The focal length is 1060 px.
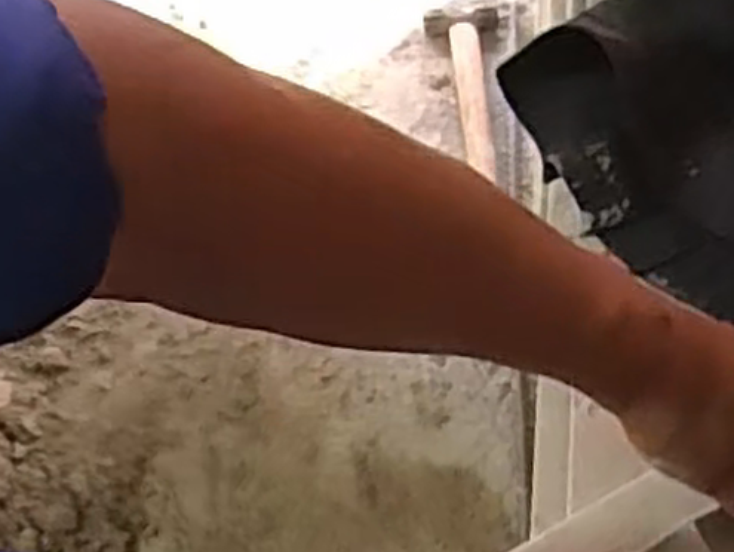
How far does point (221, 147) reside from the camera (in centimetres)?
32.3

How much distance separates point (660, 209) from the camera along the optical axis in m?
0.581

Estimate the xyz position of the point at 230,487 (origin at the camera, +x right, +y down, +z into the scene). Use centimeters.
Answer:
(-16.0, 25.2, 127.4)

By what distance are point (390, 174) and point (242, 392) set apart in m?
0.978

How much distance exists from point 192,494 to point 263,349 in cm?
19.3

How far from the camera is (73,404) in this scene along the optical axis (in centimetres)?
135.2

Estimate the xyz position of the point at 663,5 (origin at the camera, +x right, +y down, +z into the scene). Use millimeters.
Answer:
(171, -155, 612)

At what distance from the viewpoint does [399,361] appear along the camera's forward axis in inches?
50.22

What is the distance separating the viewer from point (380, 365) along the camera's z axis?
4.198 feet

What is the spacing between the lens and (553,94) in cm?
60.5

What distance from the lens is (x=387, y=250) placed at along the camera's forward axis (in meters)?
0.357

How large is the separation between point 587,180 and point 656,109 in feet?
0.186

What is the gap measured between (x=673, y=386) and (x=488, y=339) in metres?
0.083

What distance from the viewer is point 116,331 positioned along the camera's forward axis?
1359mm

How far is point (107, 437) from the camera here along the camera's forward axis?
52.43 inches

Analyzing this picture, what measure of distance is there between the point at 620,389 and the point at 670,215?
203 millimetres

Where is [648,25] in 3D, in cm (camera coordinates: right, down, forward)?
(16.2, -14.3, 61.1)
